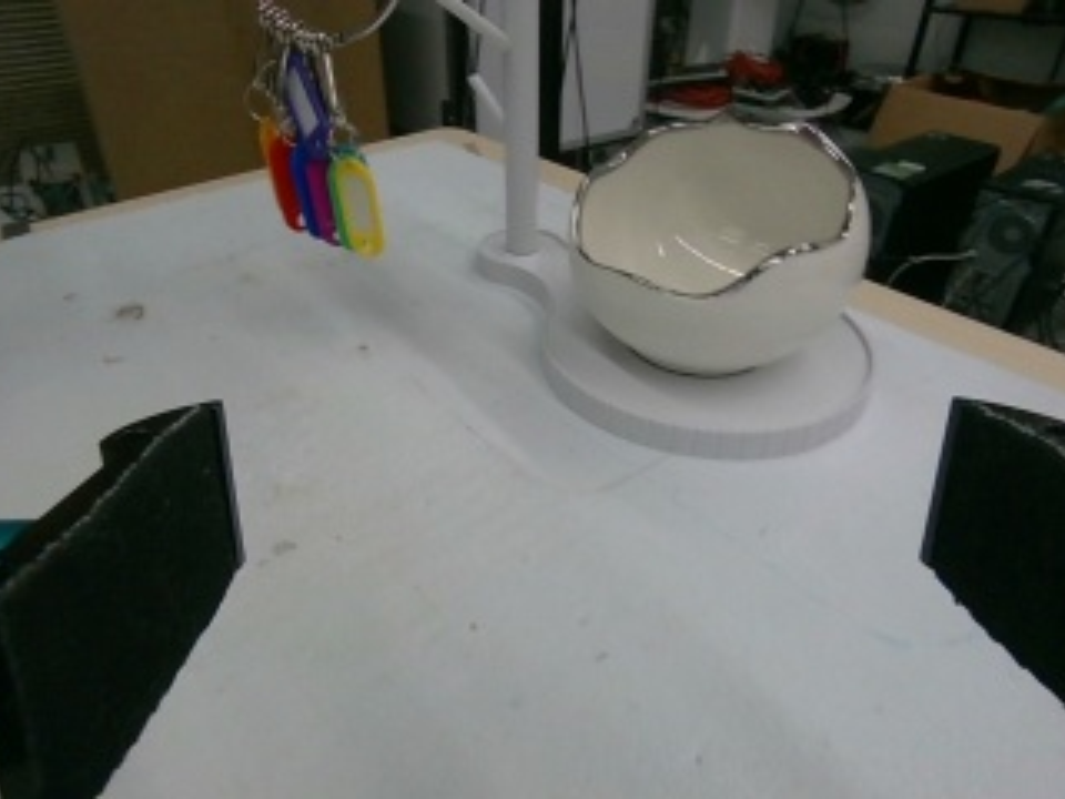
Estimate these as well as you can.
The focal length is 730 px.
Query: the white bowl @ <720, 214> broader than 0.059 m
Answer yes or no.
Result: Yes.
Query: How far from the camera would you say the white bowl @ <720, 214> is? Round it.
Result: 37 cm.
